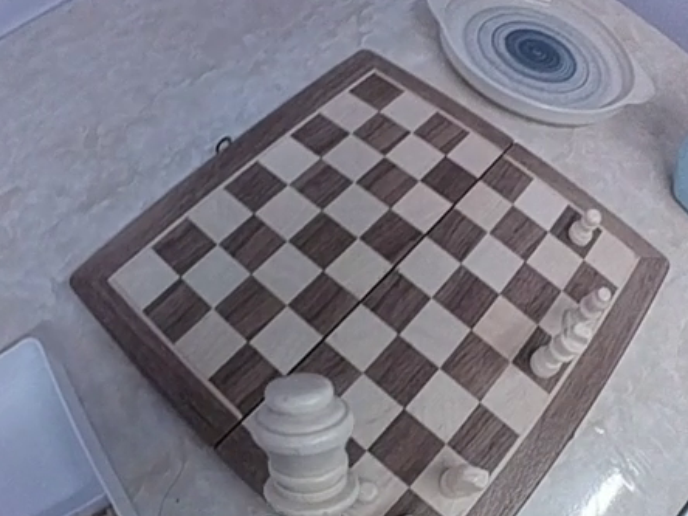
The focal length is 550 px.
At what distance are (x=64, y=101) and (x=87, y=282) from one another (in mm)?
204

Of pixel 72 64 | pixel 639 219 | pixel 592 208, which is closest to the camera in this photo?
pixel 592 208

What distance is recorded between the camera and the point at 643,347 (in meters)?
0.334

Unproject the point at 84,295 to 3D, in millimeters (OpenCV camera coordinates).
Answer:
(-158, 22, 308)

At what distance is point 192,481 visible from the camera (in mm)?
282

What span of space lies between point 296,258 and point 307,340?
0.053 meters

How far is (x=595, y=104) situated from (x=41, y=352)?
46.2 centimetres

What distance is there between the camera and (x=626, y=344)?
30.9 cm

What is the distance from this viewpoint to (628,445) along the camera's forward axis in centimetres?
30.1

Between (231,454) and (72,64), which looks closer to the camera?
(231,454)

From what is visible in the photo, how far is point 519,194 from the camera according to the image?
1.172ft

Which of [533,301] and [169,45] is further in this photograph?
[169,45]

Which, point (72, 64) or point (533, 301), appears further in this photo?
point (72, 64)

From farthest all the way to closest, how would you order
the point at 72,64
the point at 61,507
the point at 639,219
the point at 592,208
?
the point at 72,64, the point at 639,219, the point at 592,208, the point at 61,507

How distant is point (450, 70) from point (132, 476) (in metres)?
0.396

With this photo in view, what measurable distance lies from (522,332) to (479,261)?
0.051 meters

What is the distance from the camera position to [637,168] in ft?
1.351

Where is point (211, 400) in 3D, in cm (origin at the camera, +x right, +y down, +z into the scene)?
(-7.1, 7.6, 28.1)

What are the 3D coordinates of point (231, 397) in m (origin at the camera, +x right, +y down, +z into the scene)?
(-0.060, 0.075, 0.282)

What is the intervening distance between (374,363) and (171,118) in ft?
0.836

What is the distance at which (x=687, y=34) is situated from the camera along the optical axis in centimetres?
55.6

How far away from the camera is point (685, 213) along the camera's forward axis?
0.393 m

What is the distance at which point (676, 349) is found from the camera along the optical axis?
0.334m
